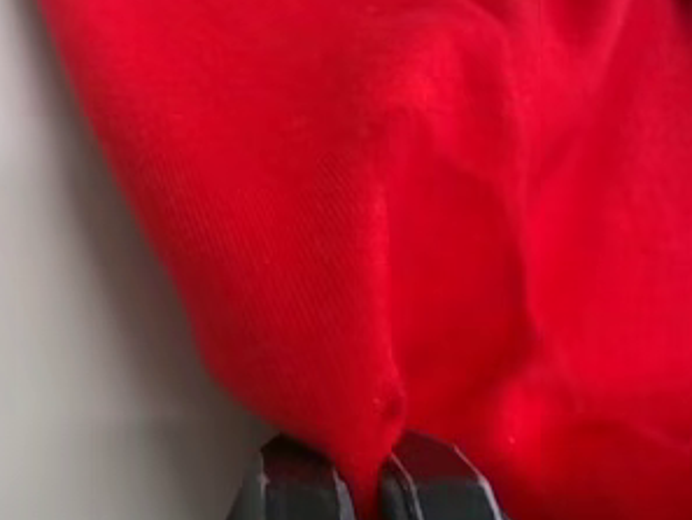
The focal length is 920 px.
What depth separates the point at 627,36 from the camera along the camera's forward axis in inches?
7.03

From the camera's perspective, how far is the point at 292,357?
0.084 metres

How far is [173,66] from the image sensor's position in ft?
0.397

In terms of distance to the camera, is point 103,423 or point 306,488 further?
point 103,423

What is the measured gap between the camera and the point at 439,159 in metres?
0.110

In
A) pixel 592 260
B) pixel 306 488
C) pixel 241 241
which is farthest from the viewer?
pixel 592 260

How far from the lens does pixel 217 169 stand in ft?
0.336

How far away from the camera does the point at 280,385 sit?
83 mm

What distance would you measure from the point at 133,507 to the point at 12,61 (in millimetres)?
71

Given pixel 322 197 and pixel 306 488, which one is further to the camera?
pixel 322 197

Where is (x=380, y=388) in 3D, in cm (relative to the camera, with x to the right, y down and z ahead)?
(0.3, 1.2, 8.2)

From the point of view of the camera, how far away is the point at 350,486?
0.076 m

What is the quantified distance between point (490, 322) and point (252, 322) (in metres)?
0.032

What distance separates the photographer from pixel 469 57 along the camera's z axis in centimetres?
12.9

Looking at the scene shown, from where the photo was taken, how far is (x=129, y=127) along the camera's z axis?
11.2 cm

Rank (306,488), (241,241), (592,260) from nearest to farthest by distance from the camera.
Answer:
(306,488) < (241,241) < (592,260)

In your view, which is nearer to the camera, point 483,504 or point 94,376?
point 483,504

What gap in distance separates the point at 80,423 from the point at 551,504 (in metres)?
0.051

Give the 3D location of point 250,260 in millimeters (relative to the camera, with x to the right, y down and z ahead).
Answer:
(-10, 0, 91)

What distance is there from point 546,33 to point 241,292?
9.4 centimetres

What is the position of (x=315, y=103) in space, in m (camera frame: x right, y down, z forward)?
(-0.004, -0.018, 0.111)
